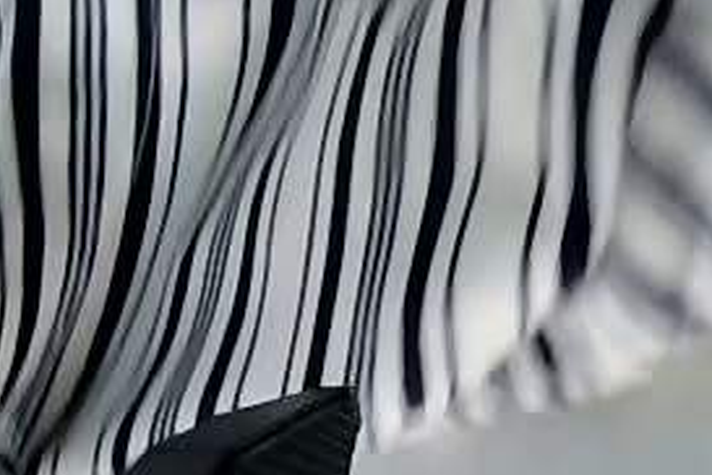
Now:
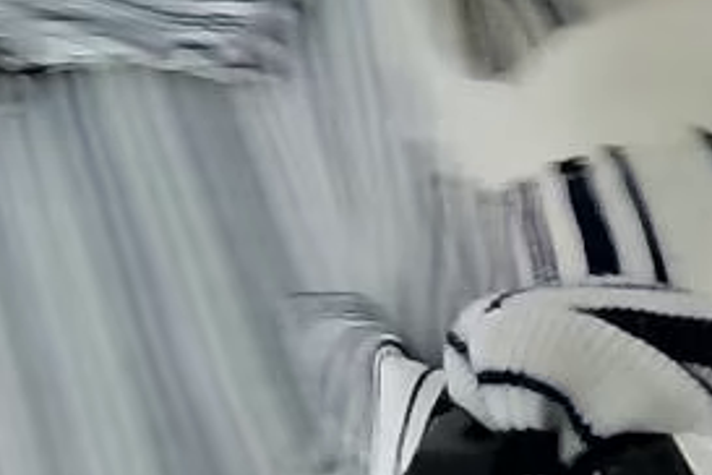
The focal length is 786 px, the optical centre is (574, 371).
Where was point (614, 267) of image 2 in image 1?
moved
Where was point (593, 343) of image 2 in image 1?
moved
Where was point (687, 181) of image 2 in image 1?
moved
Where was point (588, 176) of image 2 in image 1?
moved
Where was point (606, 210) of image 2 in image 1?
moved
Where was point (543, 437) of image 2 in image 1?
moved
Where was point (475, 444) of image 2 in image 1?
on the gripper
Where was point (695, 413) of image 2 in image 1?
moved
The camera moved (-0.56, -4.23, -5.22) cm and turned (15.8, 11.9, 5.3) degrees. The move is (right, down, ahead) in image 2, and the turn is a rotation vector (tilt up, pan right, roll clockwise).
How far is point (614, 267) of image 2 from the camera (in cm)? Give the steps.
In image 1: it moved, so can't triangulate
Depth ≈ 10.5 cm
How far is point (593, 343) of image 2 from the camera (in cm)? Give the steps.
In image 1: it moved, so can't triangulate
Depth ≈ 8.2 cm
